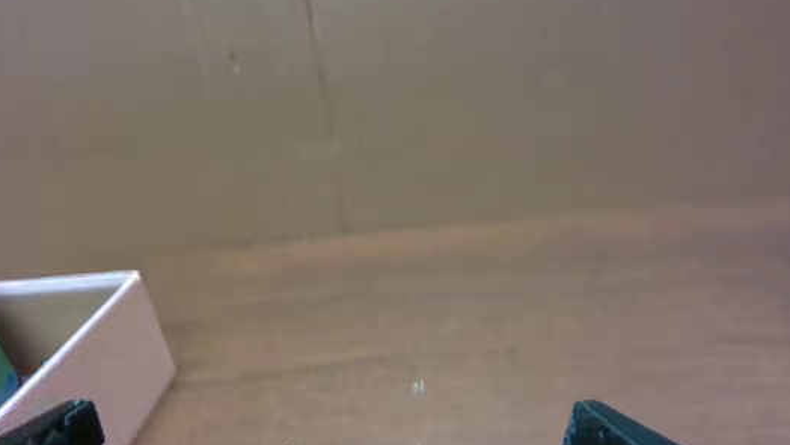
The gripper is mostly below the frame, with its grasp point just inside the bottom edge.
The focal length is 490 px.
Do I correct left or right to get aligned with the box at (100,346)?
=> Left.
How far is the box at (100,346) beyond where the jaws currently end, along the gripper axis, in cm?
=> 20.7 cm.
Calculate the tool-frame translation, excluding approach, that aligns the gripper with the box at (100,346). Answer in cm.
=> 15.8 cm left; 13.1 cm down.
